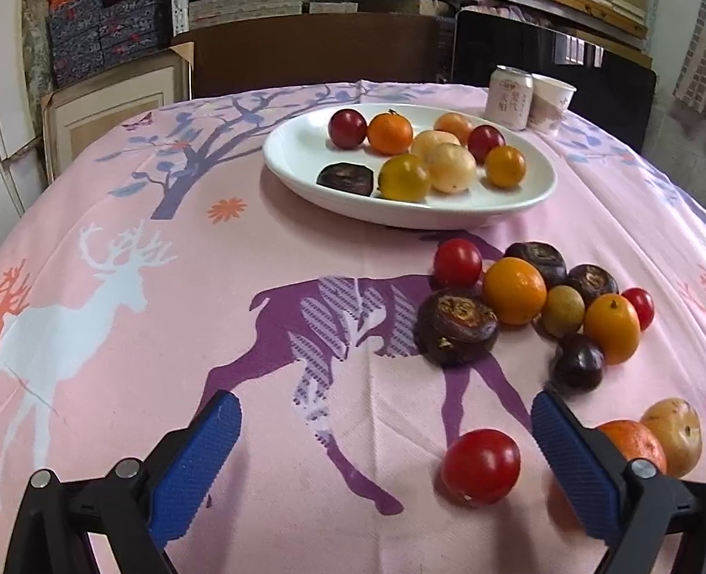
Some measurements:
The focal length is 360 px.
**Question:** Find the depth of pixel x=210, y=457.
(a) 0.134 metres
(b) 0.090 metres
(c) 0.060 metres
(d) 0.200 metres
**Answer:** b

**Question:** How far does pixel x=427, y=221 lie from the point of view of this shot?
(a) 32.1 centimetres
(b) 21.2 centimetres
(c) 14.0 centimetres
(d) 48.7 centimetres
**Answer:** b

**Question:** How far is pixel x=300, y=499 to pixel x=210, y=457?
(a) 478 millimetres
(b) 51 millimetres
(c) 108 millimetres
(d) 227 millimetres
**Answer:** b

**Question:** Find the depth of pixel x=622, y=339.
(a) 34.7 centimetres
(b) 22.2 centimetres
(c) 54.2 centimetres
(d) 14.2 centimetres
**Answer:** d

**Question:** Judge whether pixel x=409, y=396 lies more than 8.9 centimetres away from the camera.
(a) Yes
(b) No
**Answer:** a

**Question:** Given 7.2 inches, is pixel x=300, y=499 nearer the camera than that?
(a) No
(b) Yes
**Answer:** b

